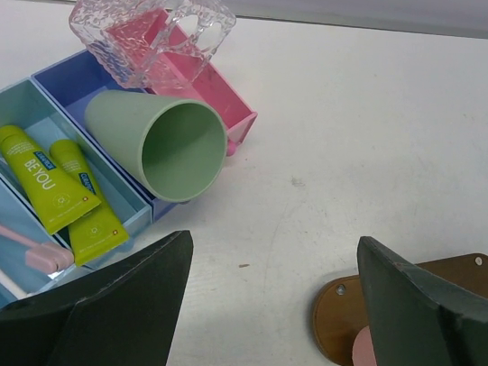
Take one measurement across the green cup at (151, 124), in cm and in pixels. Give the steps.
Real size ≈ 12.3 cm
Opposite edges: (114, 91), (214, 179)
Size in pixels = sqrt((214 - 114)^2 + (179 - 91)^2) = 133 px
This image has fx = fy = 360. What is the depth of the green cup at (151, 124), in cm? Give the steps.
Distance = focal length * real size / size in pixels = 360 * 12.3 / 133 = 33.3 cm
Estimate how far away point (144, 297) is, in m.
0.103
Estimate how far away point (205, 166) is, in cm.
33.1
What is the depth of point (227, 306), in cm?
39.5
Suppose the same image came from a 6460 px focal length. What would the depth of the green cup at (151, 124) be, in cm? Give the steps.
Distance = focal length * real size / size in pixels = 6460 * 12.3 / 133 = 597.4 cm
